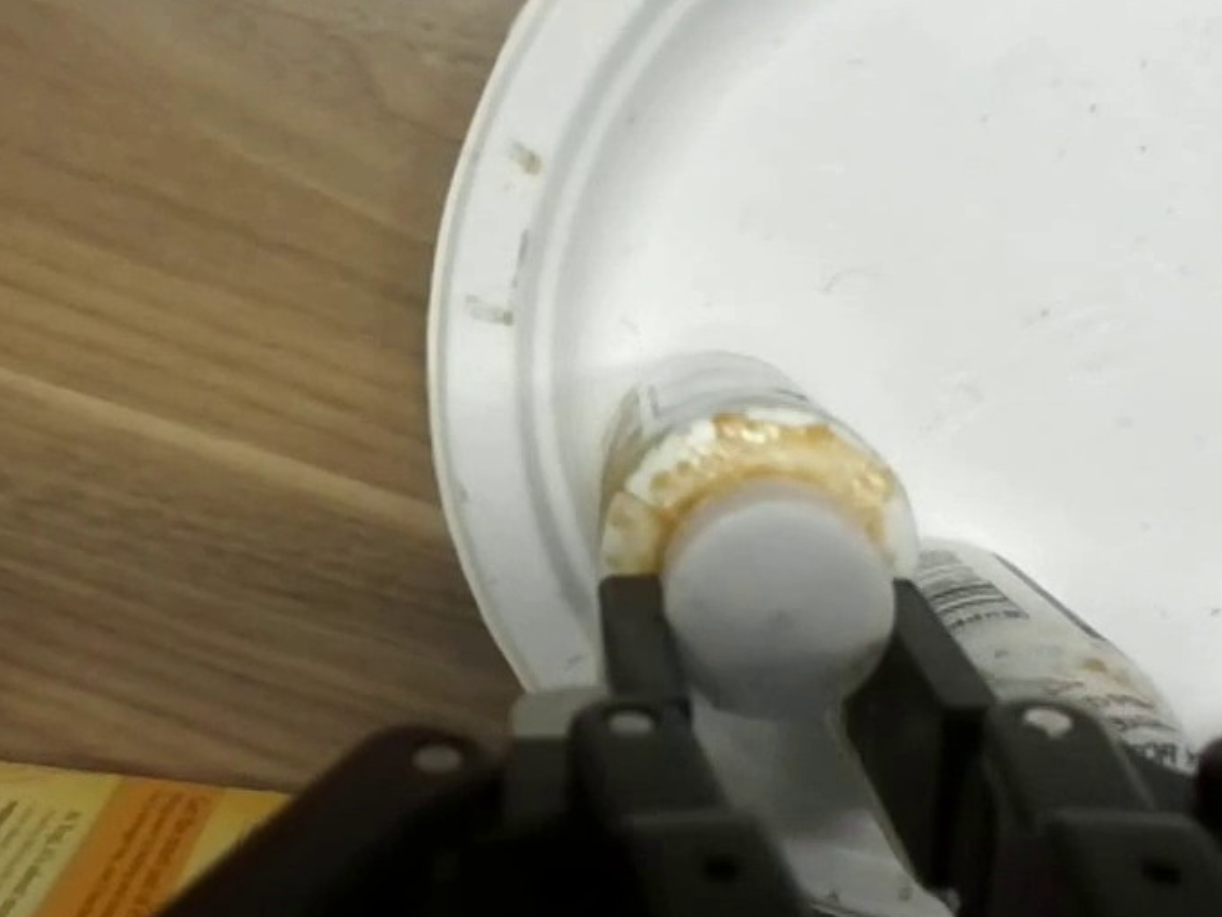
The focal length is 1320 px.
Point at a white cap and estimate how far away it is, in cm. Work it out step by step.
Pixel: (778, 574)
Edge pixels: (777, 479), (777, 717)
Span in pixels = 717 - 479 = 238 px
Physical span ~ 2.9 cm
Distance from the camera = focal length * physical span / span in pixels = 1320 * 2.9 / 238 = 16.1 cm
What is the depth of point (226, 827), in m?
0.252
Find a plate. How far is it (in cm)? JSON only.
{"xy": [1100, 132], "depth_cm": 23.2}
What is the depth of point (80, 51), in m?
0.236
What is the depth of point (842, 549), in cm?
15.4
